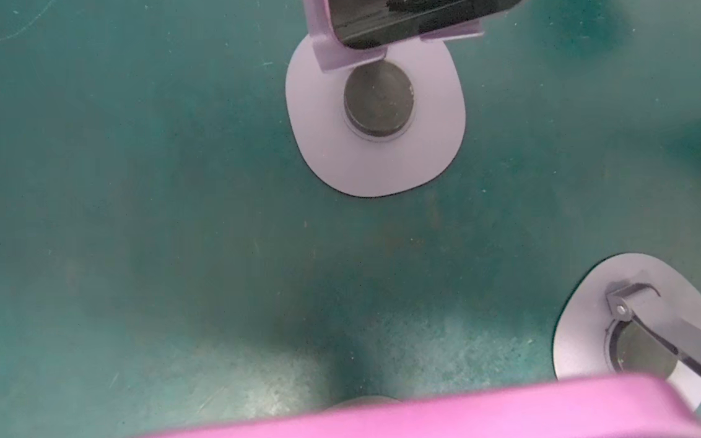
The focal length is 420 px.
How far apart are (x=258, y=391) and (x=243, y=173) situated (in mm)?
93

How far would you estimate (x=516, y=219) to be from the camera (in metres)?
0.20

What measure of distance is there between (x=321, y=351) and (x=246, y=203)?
7.2 cm

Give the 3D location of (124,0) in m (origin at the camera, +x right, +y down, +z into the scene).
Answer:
(-0.103, -0.092, 0.206)

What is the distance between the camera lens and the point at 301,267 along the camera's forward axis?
193mm

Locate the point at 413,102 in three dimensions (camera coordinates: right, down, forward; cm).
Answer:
(3.0, -5.0, 19.8)

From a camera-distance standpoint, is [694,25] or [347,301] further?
[694,25]

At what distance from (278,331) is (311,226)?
0.05 meters

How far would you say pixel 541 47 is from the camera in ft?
0.69

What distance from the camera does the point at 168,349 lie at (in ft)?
0.61

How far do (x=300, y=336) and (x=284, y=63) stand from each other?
0.391 ft

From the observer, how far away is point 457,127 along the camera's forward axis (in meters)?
0.20

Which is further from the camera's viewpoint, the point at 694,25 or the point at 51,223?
the point at 694,25

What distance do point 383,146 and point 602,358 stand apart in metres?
0.14

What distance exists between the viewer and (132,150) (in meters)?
0.20

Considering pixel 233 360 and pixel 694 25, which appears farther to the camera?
pixel 694 25

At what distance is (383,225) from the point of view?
0.20 m

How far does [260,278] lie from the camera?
0.19 meters

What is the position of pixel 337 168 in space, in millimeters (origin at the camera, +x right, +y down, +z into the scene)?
(-5, -21, 198)

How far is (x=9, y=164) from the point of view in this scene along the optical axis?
0.638 ft

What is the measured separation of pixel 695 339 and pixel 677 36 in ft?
0.49
